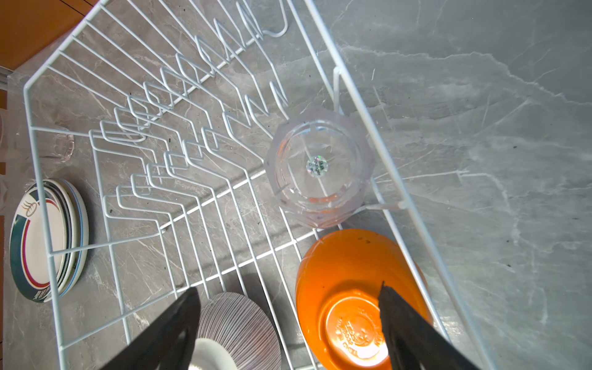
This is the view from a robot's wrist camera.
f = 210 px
**Question:** Where along the depth axis is the upturned orange bowl at <352, 288>, counting from the camera? Round it. Spell it out.
**Answer:** Fourteen centimetres

**Question:** Camera-to-upturned grey-striped bowl at <233, 317> range? Round it. Spell it out.
**Answer:** Twenty centimetres

**Question:** Distance from the upturned grey-striped bowl at <233, 317> to the upturned orange bowl at <352, 288>? Round it. Spell it out.
**Answer:** Thirteen centimetres

